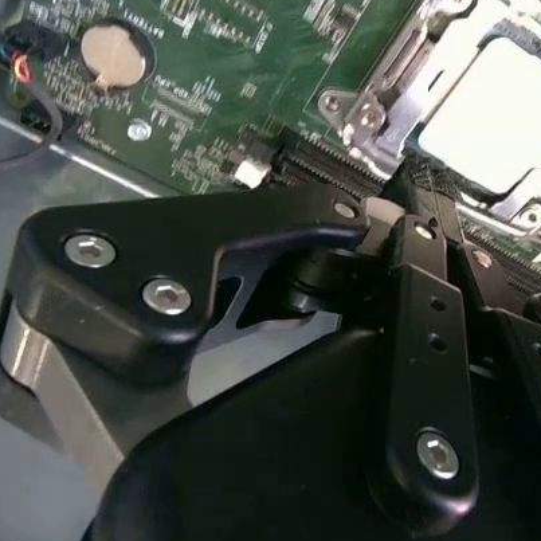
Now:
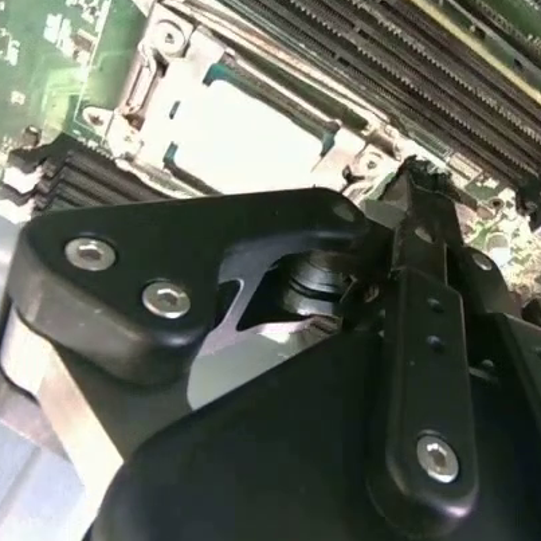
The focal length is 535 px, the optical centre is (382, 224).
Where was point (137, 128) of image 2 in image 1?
[386, 107]
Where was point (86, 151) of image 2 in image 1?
[309, 144]
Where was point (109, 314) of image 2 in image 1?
on the gripper
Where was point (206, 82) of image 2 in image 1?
[480, 44]
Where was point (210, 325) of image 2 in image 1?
on the gripper
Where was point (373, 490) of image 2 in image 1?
on the gripper
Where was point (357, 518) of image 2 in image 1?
on the gripper
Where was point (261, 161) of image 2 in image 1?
[515, 129]
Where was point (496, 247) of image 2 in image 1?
out of view
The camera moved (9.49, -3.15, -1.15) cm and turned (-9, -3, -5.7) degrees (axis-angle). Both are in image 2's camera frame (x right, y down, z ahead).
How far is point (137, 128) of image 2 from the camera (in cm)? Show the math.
Same point in image 1: (386, 107)
Lens distortion: small
With the camera's turn undone = (386, 107) rotated by (9, 3, 5.7) degrees = (431, 17)
Parallax in x = 431 - 137 = 294 px
Pixels from centre = 431 - 382 = 49 px
Depth = (focal length * move right - pixels from centre * move ahead) / parallax = (535 * 9.49 - 49 * (-1.15)) / 294 = (5077.15 - (-56.35)) / 294 = 5133.5 / 294 = 17.5 cm
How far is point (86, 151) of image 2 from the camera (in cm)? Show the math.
Same point in image 1: (309, 144)
Lens distortion: small
With the camera's turn undone = (309, 144) rotated by (9, 3, 5.7) degrees = (348, 50)
Parallax in x = 348 - 86 = 262 px
Pixels from centre = 348 - 382 = -34 px
Depth = (focal length * move right - pixels from centre * move ahead) / parallax = (535 * 9.49 - (-34) * (-1.15)) / 262 = (5077.15 - 39.1) / 262 = 5038.05 / 262 = 19.2 cm
